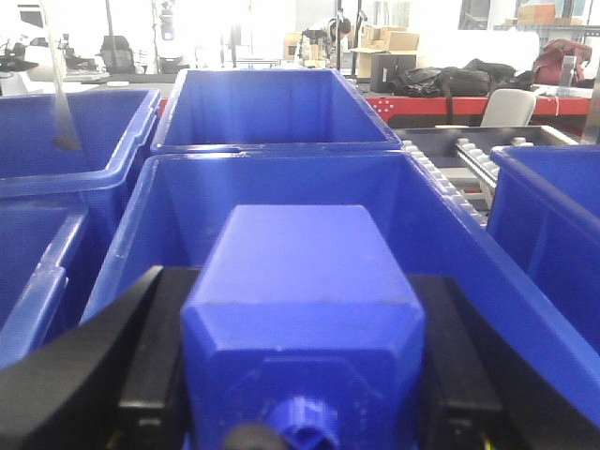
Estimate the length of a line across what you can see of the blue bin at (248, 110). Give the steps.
Physical size: about 34.5 cm
Edges: (164, 112), (371, 108)
Apparent size = sqrt((371 - 164)^2 + (112 - 108)^2) = 207 px
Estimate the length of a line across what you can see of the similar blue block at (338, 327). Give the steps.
Physical size: about 4.1 cm
Edges: (183, 327), (423, 327)
Apparent size = 423 - 183 = 240 px
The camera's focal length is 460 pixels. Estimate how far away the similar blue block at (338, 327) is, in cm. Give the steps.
Distance = focal length * physical size / apparent size = 460 * 4.1 / 240 = 7.9 cm
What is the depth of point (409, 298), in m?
0.083
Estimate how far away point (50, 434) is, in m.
0.059
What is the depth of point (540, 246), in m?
0.545
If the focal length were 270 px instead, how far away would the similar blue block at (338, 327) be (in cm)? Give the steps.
Distance = focal length * physical size / apparent size = 270 * 4.1 / 240 = 4.6 cm
